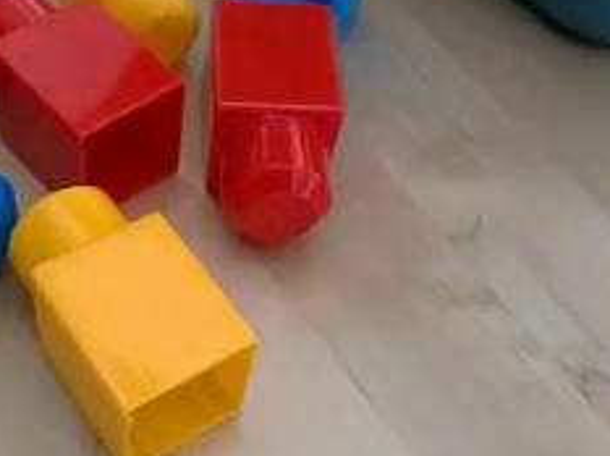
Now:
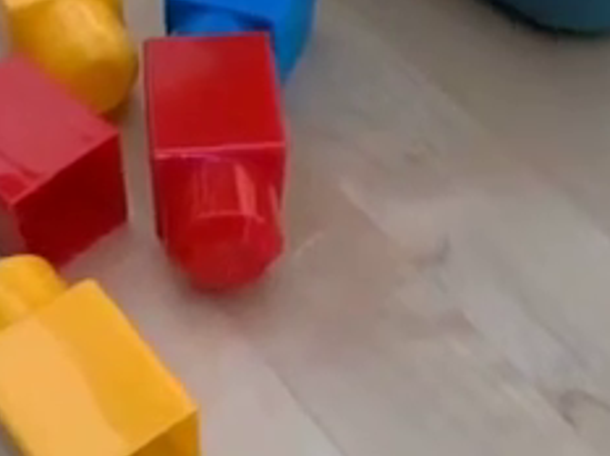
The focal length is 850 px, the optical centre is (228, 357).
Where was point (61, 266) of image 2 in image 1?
[121, 202]
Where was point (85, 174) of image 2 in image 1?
[149, 118]
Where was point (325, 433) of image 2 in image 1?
[361, 390]
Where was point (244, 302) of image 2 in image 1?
[287, 259]
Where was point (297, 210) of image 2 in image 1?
[343, 177]
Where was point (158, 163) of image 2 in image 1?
[220, 115]
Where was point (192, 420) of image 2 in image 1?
[249, 354]
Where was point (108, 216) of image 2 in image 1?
[162, 164]
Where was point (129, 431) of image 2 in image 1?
[190, 356]
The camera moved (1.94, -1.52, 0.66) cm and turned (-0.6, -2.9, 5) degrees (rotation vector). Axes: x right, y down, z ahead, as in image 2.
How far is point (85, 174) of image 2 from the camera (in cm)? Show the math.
In image 1: (149, 118)
Lens distortion: small
With the camera's turn undone = (149, 118) rotated by (0.6, 2.9, -5) degrees = (171, 115)
Disparity in x = 171 − 85 = 86 px
Pixels from centre = 171 − 228 = -57 px
Depth = (focal length × move right − pixels from centre × move ahead) / disparity = (850 × 1.94 − (-57) × 0.66) / 86 = (1649 − (-37.62)) / 86 = 1686.62 / 86 = 19.6 cm
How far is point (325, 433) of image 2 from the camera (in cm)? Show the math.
In image 1: (361, 390)
Lens distortion: small
With the camera's turn undone = (361, 390) rotated by (0.6, 2.9, -5) degrees = (407, 368)
Disparity in x = 407 − 325 = 82 px
Pixels from centre = 407 − 228 = 179 px
Depth = (focal length × move right − pixels from centre × move ahead) / disparity = (850 × 1.94 − 179 × 0.66) / 82 = (1649 − 118.14) / 82 = 1530.86 / 82 = 18.7 cm
